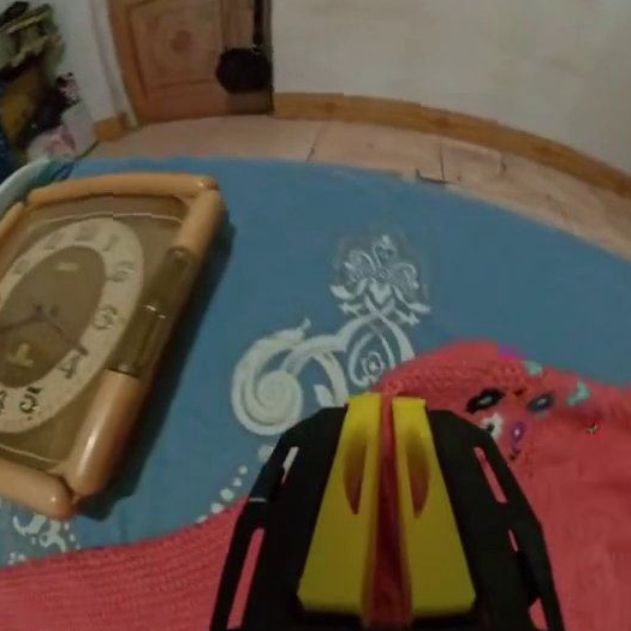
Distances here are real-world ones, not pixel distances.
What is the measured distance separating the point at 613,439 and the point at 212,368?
382 millimetres

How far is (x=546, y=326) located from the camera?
0.312 m

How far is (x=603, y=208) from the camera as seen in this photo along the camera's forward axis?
1577 mm

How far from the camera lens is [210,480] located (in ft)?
0.804

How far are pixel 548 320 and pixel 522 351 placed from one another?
0.063 metres

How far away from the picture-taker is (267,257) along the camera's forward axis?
0.366 m

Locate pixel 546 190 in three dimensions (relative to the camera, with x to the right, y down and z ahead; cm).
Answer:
(121.5, -78.5, 158.2)

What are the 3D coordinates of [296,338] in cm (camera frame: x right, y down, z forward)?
(-1.8, 2.0, 31.1)

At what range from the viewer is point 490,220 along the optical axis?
40.0 centimetres

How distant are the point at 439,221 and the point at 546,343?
19.1cm

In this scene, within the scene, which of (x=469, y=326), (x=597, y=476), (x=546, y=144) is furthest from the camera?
(x=546, y=144)

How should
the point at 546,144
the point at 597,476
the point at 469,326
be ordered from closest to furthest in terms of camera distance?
the point at 597,476 < the point at 469,326 < the point at 546,144

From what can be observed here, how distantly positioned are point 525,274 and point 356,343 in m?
0.225

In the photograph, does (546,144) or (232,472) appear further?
(546,144)

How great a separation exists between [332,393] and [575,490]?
0.768ft

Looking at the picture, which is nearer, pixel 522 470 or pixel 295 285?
pixel 522 470

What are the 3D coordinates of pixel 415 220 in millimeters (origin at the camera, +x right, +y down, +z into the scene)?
(114, -117, 394)

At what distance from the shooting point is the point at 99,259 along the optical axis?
343 millimetres

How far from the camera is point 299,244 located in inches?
14.76

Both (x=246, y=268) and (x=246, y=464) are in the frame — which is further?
(x=246, y=268)

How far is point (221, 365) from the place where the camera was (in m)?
0.300

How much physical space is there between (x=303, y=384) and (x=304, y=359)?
2.3 centimetres

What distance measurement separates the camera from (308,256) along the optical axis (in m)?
0.365
